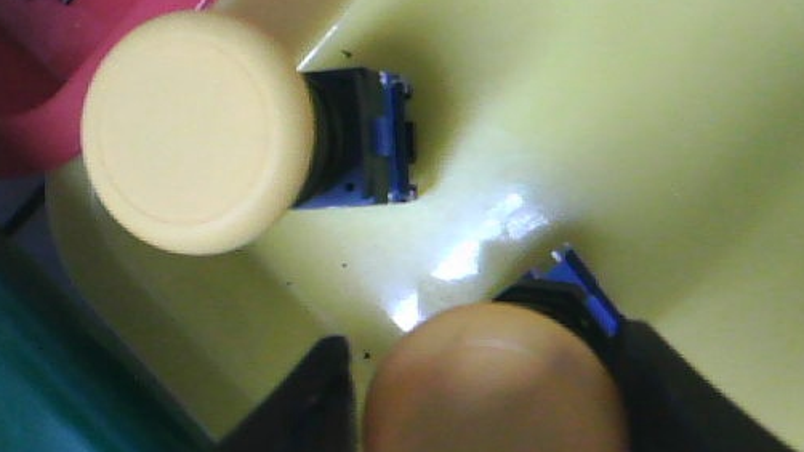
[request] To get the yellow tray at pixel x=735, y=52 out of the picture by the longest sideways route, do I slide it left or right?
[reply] left
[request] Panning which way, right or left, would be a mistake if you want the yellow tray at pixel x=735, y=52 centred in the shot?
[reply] left
